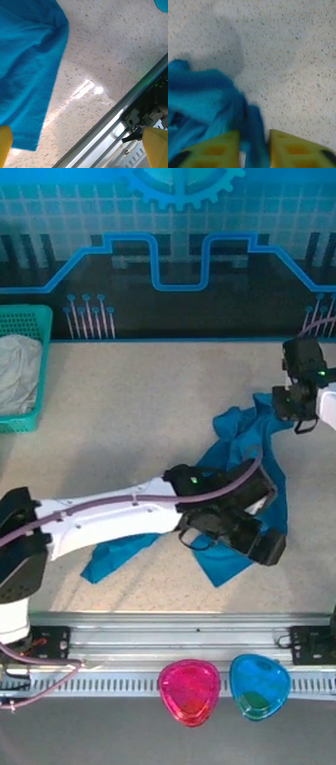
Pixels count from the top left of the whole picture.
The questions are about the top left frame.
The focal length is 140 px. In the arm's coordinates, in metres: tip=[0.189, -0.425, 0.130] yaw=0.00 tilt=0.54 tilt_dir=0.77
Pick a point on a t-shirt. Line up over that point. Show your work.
T-shirt: pixel (4, 59)
Going straight down, the gripper lands at: (46, 100)
Error right in the picture ≈ -0.048 m
Error up in the picture ≈ 0.054 m
Picture right, in the arm's axes = (cos(yaw), sin(yaw)) = (cos(0.00), sin(0.00)) = (1.000, 0.000)
Picture up, in the arm's axes = (-sin(yaw), cos(yaw)) = (0.000, 1.000)
Move = error right * picture right + error up * picture up = -0.048 * (1.000, 0.000) + 0.054 * (0.000, 1.000) = (-0.048, 0.054) m
Goal = tip + move = (0.189, -0.425) + (-0.048, 0.054) = (0.141, -0.371) m
Length of the move = sqrt((-0.048)^2 + 0.054^2) = 0.072 m
Lined up already (within 0.02 m)? 0.072 >= 0.02, so no
